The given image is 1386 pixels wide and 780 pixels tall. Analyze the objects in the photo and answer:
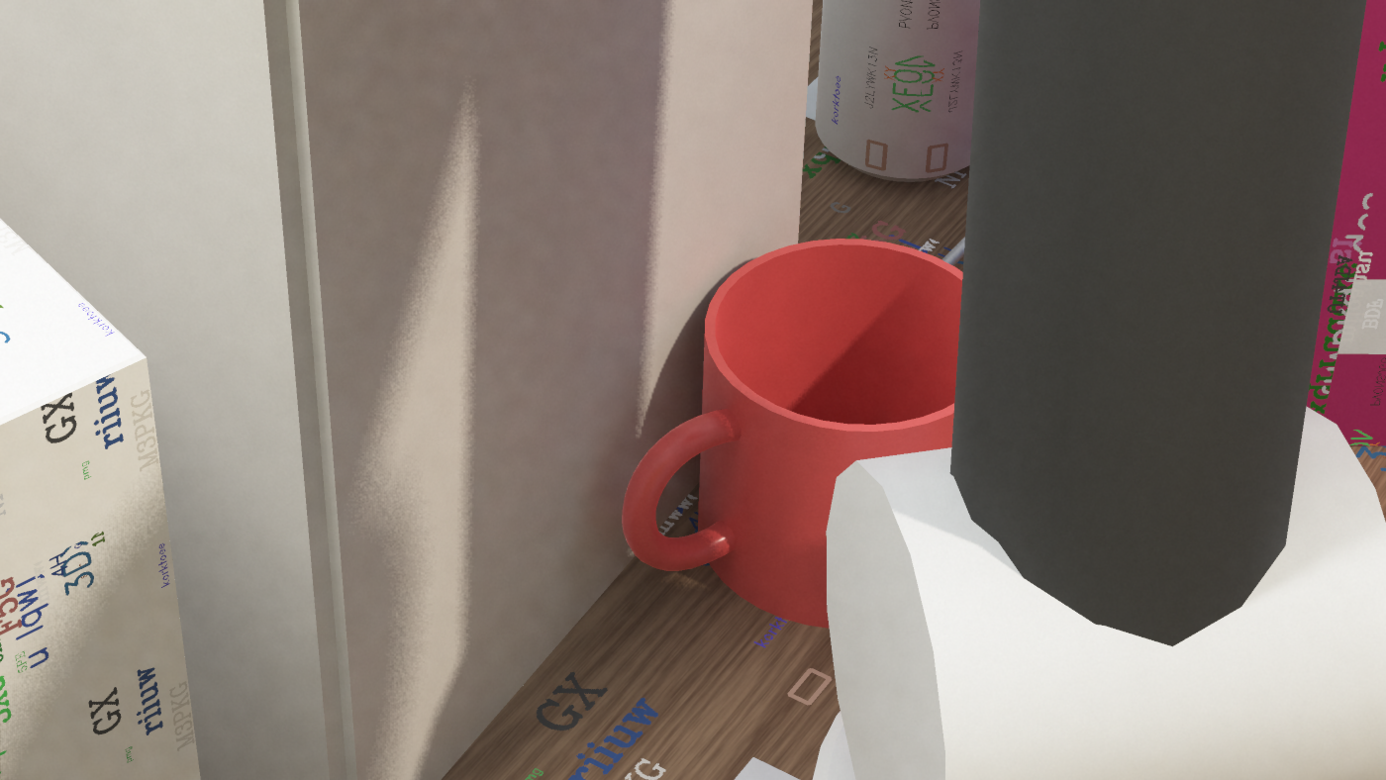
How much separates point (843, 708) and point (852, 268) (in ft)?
0.557

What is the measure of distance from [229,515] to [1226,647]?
246 mm

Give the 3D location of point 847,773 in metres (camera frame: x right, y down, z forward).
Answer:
(0.042, 0.103, 0.784)

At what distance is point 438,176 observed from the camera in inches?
27.46

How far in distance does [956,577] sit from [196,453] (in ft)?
0.620

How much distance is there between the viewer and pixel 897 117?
3.347 ft

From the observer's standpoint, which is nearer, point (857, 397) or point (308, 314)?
point (308, 314)

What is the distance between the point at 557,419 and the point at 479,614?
5.8cm

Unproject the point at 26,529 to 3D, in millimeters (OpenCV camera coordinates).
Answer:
(-121, 25, 529)

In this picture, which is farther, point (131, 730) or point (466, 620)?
point (466, 620)

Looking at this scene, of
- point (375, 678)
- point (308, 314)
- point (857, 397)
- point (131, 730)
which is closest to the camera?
point (131, 730)

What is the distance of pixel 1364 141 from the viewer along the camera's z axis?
0.862 m

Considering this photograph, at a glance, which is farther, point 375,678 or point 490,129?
point 375,678

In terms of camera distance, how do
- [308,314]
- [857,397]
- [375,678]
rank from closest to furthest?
1. [308,314]
2. [375,678]
3. [857,397]

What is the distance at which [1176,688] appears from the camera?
68.7 cm

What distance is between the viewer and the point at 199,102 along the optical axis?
2.097ft

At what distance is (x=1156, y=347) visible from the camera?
0.639 m

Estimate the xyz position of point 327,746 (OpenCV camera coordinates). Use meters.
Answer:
(-0.096, 0.093, 0.761)

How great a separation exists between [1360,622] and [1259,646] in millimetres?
26

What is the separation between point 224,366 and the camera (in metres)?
0.690

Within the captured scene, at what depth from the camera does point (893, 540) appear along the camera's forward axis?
700mm

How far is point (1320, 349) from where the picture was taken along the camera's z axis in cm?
91.5

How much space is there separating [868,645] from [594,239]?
0.137 m
